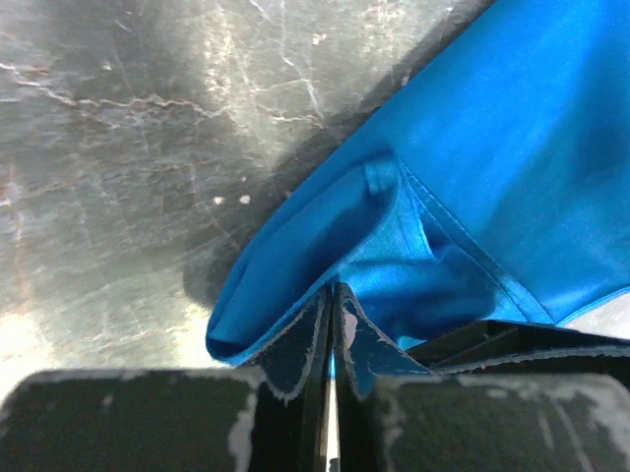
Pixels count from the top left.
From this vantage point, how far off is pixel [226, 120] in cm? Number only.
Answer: 10.3
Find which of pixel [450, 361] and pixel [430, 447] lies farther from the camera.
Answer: pixel [450, 361]
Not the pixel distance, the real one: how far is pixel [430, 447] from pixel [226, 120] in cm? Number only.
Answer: 9.0
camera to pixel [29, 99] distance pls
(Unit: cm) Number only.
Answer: 8.3
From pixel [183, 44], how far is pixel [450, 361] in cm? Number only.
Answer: 15.2
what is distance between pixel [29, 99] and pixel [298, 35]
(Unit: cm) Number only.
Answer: 5.7
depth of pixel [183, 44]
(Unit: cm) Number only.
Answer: 8.9
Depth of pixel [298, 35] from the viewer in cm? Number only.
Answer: 9.9
